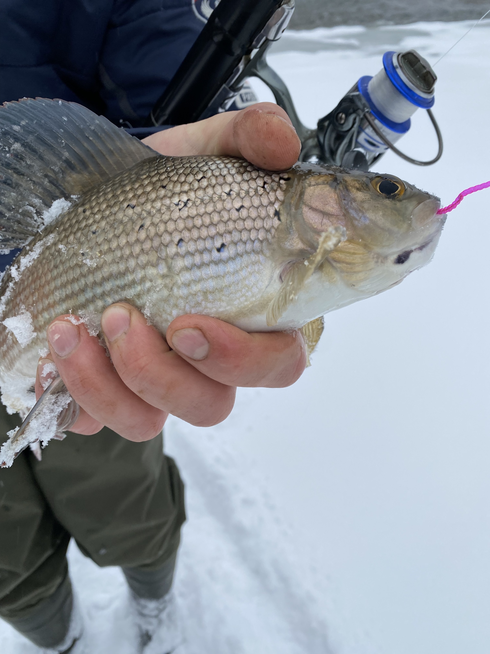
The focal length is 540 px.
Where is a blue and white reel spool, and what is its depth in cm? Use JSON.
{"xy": [393, 101], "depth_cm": 23.8}
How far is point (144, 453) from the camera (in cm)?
23.3
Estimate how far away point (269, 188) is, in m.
0.14
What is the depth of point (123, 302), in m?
0.15
